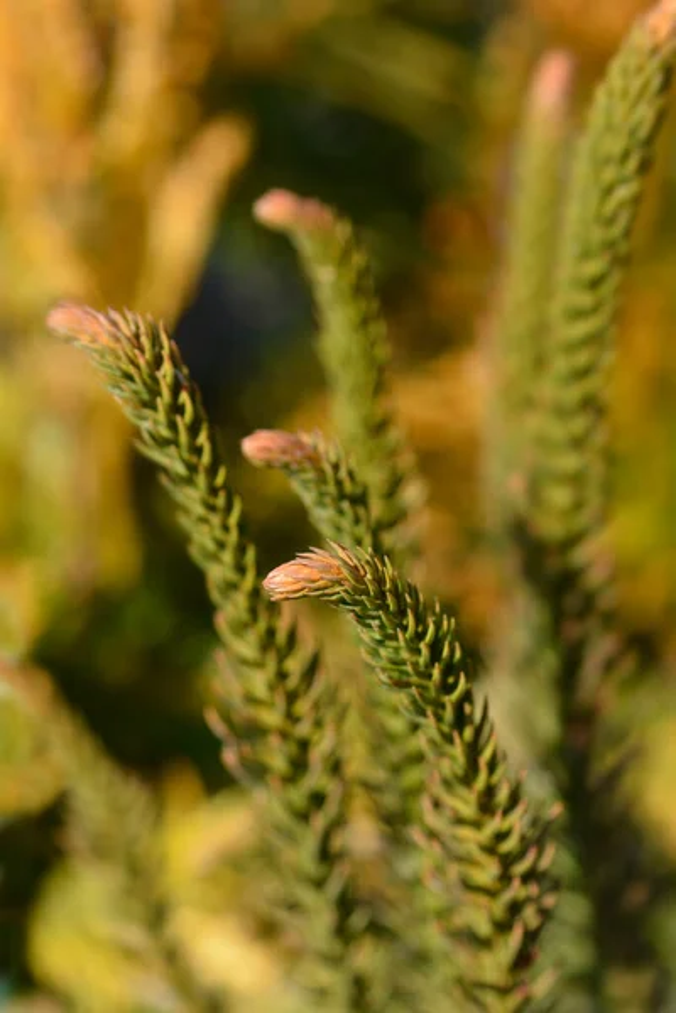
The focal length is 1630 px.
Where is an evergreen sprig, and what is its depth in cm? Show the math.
Pixel: (528, 277)
Opposite edges: (504, 534), (555, 51)
Size in pixels = sqrt((555 - 504)^2 + (534 - 51)^2) = 486 px
Actual size ≈ 7.5 cm
Distance from the camera = focal length * actual size / size in pixels = 1630 * 7.5 / 486 = 25.2 cm
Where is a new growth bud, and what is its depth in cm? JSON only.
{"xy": [306, 576], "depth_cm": 15.7}
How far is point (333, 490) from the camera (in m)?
0.18
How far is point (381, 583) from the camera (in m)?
0.16
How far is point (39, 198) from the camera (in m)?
0.33
